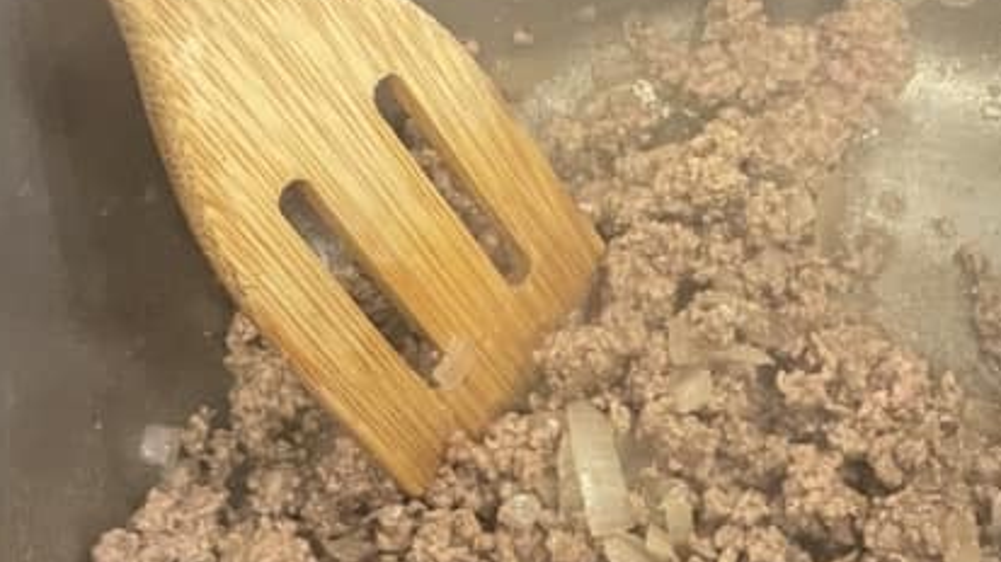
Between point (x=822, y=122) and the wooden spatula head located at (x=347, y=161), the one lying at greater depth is point (x=822, y=122).
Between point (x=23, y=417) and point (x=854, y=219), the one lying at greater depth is point (x=854, y=219).
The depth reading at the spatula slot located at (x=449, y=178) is 0.394 m.
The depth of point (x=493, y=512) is 0.391 m.
